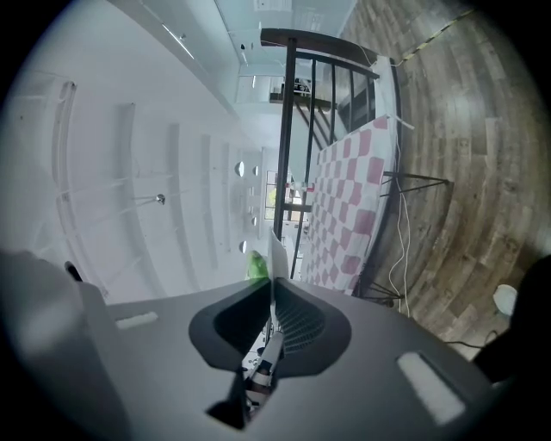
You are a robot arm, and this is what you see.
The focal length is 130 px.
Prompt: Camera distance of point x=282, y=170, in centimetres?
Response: 102.8 centimetres.

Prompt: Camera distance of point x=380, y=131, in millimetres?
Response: 307 millimetres.

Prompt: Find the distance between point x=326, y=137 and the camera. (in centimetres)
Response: 223.8 centimetres.

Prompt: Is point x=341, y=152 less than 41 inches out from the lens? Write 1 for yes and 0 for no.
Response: 1

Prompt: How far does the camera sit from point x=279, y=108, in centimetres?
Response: 292.8 centimetres.

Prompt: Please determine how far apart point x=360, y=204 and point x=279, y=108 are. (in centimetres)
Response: 381.8 centimetres.

